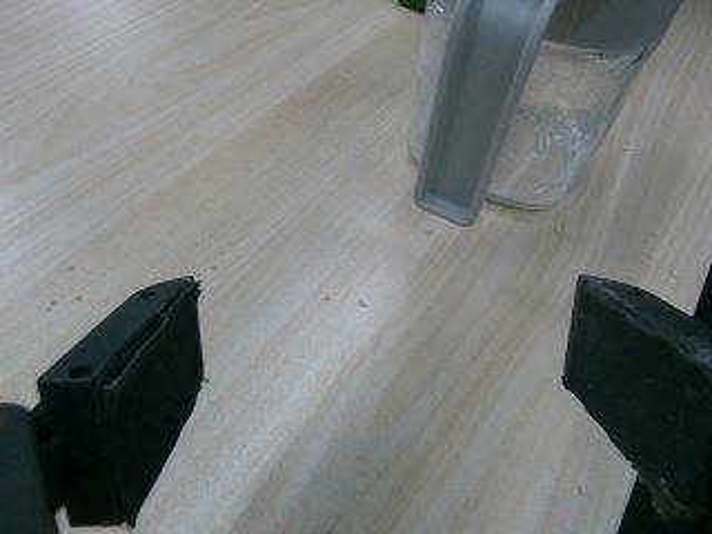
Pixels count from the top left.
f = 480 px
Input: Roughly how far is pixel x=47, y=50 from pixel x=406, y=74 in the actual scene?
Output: ~18.7 cm
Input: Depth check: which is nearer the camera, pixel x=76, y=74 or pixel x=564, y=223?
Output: Pixel x=564, y=223
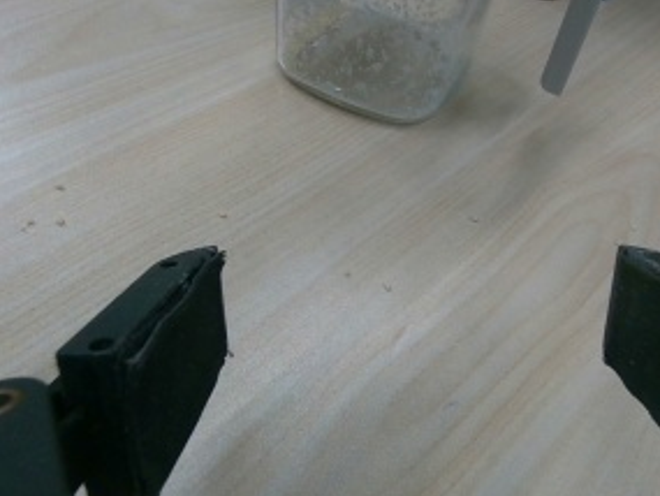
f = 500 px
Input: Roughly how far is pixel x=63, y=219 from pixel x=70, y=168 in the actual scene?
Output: ~2.0 cm
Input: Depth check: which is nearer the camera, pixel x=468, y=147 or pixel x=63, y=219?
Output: Pixel x=63, y=219
